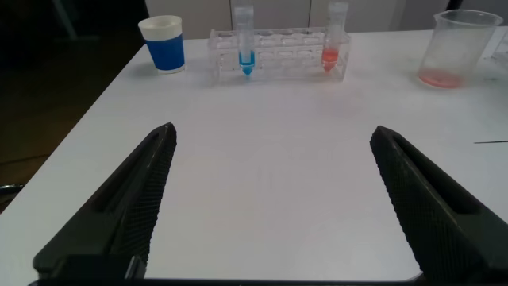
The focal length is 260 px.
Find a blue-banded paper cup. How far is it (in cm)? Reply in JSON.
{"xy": [154, 27], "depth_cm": 43.9}
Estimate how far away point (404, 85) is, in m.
0.440
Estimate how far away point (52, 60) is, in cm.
249.2
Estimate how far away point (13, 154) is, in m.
1.494
